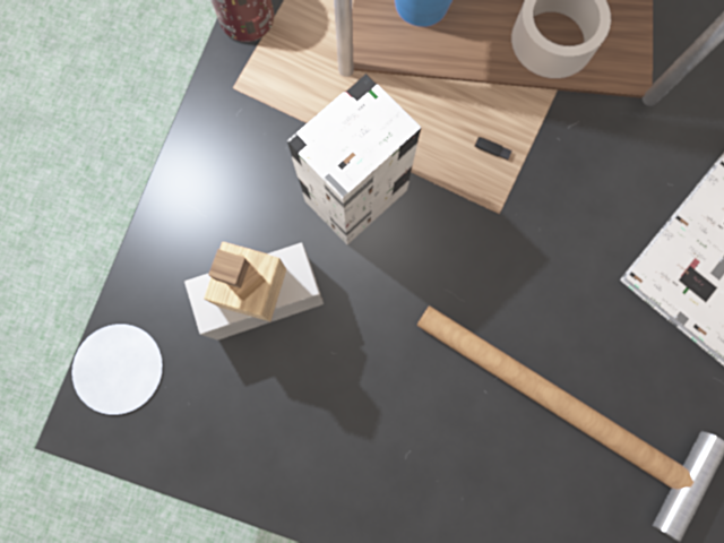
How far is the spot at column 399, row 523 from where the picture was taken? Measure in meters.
Roughly 0.613 m.
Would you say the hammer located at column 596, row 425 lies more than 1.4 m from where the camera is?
no
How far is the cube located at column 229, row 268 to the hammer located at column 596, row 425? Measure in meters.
It comes to 0.404 m.
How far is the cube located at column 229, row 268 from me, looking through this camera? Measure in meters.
The depth is 0.481 m.
